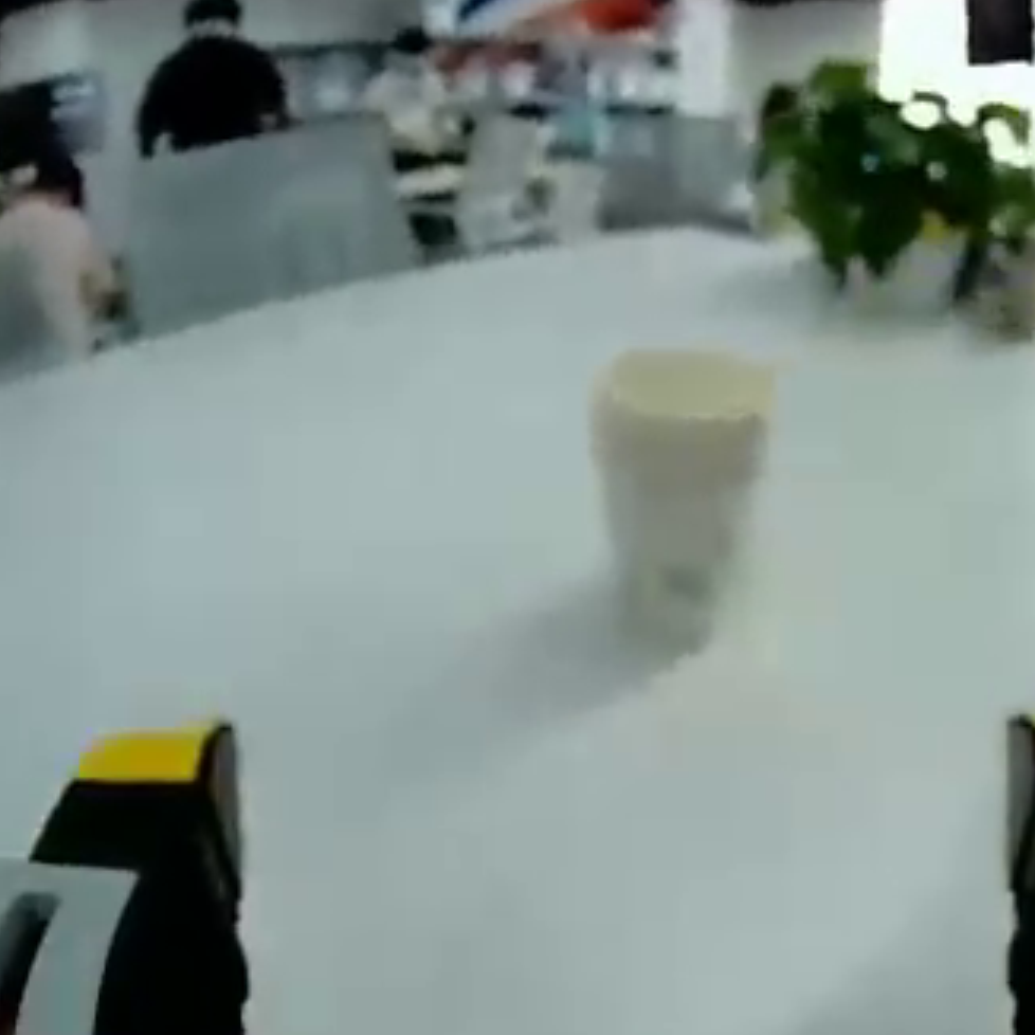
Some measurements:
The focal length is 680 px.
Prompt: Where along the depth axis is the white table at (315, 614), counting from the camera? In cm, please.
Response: Maybe 30.7 cm.

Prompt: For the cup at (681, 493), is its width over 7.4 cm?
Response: No.

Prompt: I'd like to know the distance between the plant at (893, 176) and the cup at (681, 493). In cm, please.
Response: It comes to 57.6 cm.

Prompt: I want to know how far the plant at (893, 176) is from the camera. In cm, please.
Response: Its depth is about 64.5 cm.

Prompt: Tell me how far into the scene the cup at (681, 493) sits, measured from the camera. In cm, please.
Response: It's 24.9 cm away.

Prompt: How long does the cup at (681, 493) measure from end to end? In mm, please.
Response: I make the cup at (681, 493) about 128 mm.

